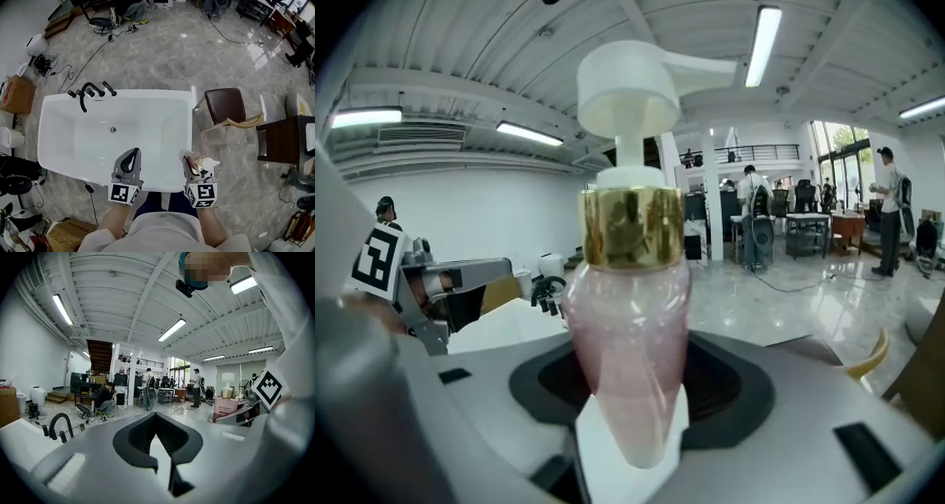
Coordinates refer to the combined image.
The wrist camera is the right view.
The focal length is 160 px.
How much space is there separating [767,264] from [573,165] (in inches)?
183.07

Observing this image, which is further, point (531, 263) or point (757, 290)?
point (531, 263)

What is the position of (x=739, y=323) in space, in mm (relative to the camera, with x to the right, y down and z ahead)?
(998, 669, 1252)

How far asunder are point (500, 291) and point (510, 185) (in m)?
2.123

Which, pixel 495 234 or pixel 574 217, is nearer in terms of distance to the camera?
pixel 495 234

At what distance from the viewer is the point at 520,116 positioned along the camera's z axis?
1703 millimetres

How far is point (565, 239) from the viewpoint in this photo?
4157mm

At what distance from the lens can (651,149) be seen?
131.87 inches

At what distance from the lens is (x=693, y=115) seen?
222.4 cm

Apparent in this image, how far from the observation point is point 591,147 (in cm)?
328.8

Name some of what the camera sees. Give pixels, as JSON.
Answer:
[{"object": "pump bottle", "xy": [625, 329]}]

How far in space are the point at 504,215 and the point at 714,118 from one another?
427.0 centimetres

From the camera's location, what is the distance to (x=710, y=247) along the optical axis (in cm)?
291.0

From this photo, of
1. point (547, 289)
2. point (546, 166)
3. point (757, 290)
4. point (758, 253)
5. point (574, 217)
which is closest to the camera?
point (757, 290)

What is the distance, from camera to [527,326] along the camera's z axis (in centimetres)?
88.0

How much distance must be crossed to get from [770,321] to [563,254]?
427.1cm

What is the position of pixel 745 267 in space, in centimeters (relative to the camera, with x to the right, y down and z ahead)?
(189.3, 26.0, 229.8)

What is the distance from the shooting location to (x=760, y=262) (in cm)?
213.5
